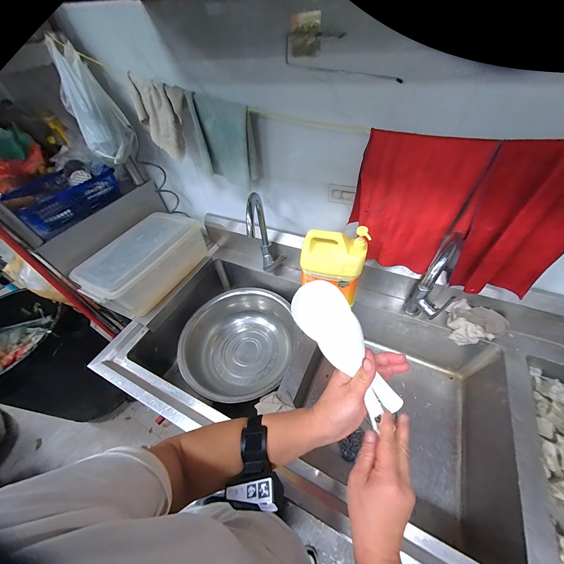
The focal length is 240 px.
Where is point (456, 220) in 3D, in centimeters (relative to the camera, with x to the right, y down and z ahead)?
(42.2, -14.8, 57.5)

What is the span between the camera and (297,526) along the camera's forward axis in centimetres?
104.8

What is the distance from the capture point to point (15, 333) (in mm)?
1149

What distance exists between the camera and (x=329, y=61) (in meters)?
0.519

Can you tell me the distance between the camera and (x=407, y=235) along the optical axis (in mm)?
649

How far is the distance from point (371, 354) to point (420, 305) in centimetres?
51.8

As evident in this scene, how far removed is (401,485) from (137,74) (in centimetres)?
111.3

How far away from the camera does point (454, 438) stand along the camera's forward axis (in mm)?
779

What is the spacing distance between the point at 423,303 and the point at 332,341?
21.48 inches

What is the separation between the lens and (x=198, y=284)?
1.025 meters

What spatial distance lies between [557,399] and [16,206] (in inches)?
68.21

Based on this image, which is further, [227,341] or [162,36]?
[227,341]

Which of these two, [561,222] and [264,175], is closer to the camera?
[561,222]

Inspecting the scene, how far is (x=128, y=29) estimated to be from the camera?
0.704 metres

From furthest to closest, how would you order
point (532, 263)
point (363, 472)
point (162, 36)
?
point (162, 36) → point (532, 263) → point (363, 472)

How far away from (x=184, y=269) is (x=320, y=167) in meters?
0.646

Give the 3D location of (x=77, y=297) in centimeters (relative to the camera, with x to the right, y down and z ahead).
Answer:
(-87.7, 6.7, 101.8)

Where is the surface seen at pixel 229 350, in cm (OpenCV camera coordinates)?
(-22.9, 29.9, 102.8)

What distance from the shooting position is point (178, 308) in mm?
953

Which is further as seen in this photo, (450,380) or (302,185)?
(450,380)

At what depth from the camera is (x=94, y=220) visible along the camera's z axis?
34.49 inches

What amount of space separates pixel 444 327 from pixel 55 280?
144.3cm

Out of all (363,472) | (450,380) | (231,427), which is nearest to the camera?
(363,472)
